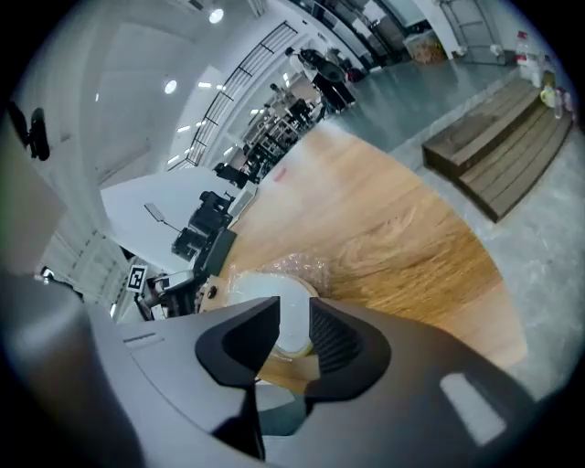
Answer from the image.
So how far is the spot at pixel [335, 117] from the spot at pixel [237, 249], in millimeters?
3135

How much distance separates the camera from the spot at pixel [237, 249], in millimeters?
550

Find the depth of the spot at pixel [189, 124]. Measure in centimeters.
426.0

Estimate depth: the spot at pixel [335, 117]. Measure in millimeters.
2283

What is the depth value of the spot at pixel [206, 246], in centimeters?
114.8

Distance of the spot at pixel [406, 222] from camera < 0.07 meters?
no

